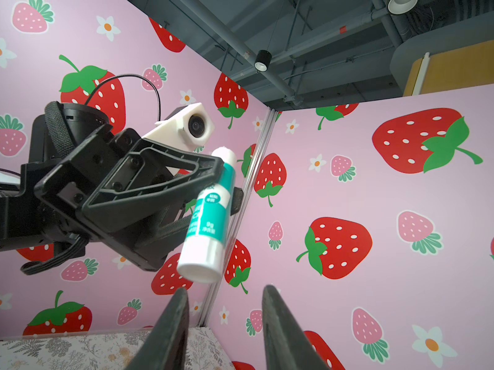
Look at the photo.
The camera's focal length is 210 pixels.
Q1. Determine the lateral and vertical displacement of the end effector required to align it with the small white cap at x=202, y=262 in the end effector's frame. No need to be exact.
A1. Just 0.01 meters to the left and 0.02 meters up.

